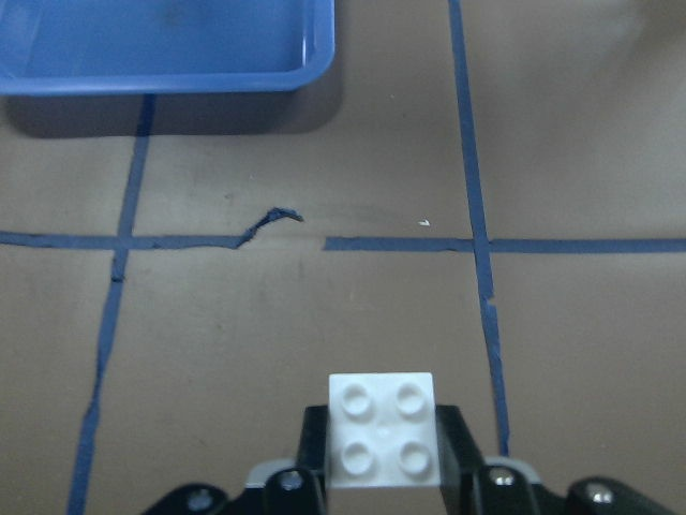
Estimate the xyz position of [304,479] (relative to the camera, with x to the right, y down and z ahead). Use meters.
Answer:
(-0.009, 0.051, 0.114)

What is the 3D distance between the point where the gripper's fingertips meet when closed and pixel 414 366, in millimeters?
147

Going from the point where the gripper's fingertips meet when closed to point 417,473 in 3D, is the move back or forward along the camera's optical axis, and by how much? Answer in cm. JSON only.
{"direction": "back", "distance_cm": 2.0}

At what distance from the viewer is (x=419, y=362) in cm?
30.5

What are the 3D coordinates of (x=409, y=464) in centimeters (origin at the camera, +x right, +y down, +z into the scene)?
(1.8, 5.9, 14.2)

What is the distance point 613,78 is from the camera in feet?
1.28

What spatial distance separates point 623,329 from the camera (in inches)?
12.33

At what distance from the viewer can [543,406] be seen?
0.29 m

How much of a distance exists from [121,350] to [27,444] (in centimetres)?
7.1

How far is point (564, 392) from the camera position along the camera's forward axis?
0.30 metres

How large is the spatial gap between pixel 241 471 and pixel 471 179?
9.47 inches

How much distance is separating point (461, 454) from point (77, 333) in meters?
0.27

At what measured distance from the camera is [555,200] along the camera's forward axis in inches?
13.69

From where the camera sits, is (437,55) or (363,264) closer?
(363,264)

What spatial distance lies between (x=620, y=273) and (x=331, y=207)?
0.20 metres

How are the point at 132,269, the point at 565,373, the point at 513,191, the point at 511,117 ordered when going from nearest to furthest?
1. the point at 565,373
2. the point at 132,269
3. the point at 513,191
4. the point at 511,117

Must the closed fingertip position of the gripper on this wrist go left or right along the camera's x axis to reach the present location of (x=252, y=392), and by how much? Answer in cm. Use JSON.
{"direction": "left", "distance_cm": 6.7}

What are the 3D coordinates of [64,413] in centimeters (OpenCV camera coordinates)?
(-16.5, 9.2, 29.2)

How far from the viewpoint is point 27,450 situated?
28.4 cm

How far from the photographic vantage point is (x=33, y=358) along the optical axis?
0.30 m

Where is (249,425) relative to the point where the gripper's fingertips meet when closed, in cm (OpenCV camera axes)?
(-6.8, 4.0, 13.0)

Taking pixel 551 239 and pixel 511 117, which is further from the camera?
pixel 511 117

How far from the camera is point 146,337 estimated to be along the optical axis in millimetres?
309

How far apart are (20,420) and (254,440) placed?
0.453ft

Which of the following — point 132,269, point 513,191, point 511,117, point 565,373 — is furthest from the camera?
point 511,117

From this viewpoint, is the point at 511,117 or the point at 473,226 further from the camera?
the point at 511,117

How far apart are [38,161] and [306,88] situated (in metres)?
0.20
